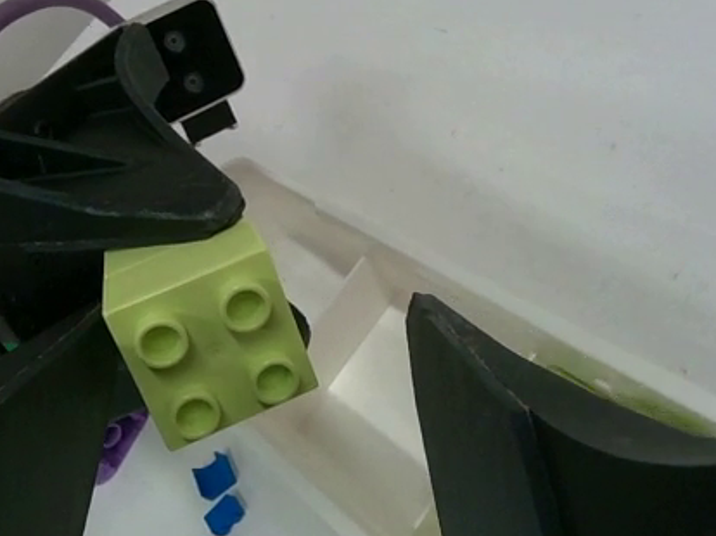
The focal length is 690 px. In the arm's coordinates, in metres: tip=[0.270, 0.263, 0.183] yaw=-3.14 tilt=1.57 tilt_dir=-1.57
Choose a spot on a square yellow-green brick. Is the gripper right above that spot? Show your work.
Square yellow-green brick: at (201, 322)
Where the gripper would land: (263, 312)
Offset right in the picture ≈ -0.001 m
Offset up in the picture ≈ -0.012 m
Picture right, in the arm's axes = (cos(yaw), sin(yaw)) = (cos(-3.14), sin(-3.14)) = (-1.000, -0.002)
Picture up, in the arm's axes = (-sin(yaw), cos(yaw)) = (0.002, -1.000)
Move = offset right × picture right + offset up × picture up = -0.001 × (-1.000, -0.002) + (-0.012) × (0.002, -1.000) = (0.001, 0.012) m
Target = tip + move = (0.270, 0.263) + (0.001, 0.012) = (0.271, 0.275) m
Length of the move = √(0.001² + 0.012²) = 0.012 m
Lined up (within 0.02 m)? 0.012 < 0.02, so yes
